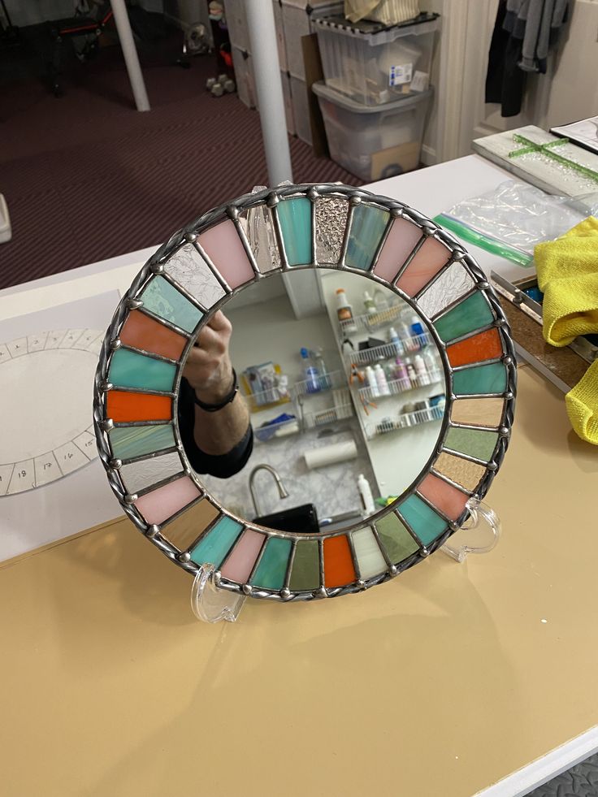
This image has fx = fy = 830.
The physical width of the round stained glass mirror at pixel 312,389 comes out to 0.303 m.
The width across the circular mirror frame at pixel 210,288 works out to 0.290 m.
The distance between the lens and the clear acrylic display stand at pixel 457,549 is 0.646 m.
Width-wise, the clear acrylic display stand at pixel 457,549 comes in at 0.238 m.
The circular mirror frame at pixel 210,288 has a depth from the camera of 0.538 m.
